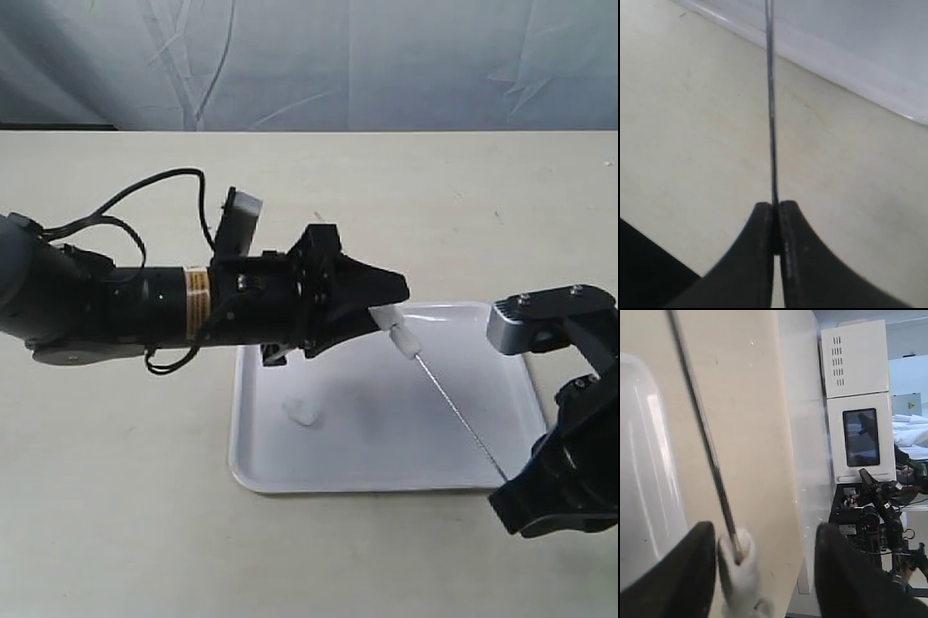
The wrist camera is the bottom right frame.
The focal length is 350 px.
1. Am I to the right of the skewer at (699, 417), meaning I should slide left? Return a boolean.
true
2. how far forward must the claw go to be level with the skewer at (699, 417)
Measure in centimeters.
23.1 centimeters
